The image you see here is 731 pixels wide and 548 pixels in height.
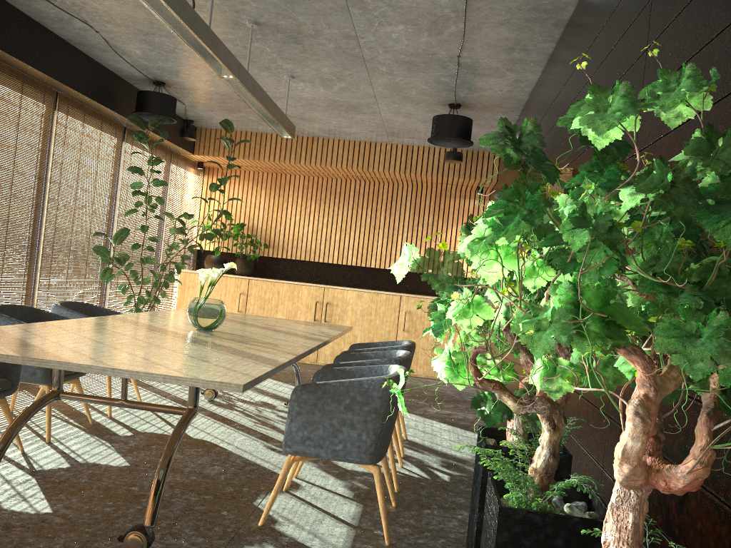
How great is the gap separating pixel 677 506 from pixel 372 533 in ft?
7.05

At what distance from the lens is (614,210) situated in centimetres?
153

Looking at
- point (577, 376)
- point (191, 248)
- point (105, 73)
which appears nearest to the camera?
point (577, 376)

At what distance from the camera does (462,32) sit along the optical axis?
5.06 metres

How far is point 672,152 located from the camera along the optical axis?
2219mm

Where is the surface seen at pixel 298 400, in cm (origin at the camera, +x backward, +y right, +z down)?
(-354, -38, 71)

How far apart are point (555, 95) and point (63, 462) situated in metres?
4.44

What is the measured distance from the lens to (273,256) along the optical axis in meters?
10.8

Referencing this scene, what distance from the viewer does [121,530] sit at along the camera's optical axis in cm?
334

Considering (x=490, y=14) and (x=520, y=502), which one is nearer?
(x=520, y=502)

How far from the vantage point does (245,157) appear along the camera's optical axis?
31.8 ft

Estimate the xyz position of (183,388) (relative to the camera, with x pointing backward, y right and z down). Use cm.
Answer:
(-714, -205, 129)

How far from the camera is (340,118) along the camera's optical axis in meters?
8.29

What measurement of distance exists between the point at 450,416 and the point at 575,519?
18.3 feet

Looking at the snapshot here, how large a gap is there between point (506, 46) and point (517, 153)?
4.58 metres

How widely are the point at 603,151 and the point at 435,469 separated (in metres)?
4.18

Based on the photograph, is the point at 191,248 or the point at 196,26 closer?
the point at 196,26

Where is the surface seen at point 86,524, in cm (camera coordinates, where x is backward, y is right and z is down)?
(-337, -149, 133)

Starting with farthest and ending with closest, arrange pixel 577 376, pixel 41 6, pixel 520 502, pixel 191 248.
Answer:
pixel 191 248 > pixel 41 6 > pixel 520 502 > pixel 577 376

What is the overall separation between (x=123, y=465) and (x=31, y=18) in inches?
163

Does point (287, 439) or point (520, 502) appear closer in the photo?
point (520, 502)

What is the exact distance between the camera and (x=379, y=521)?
385 centimetres

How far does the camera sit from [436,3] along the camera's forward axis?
4593 millimetres
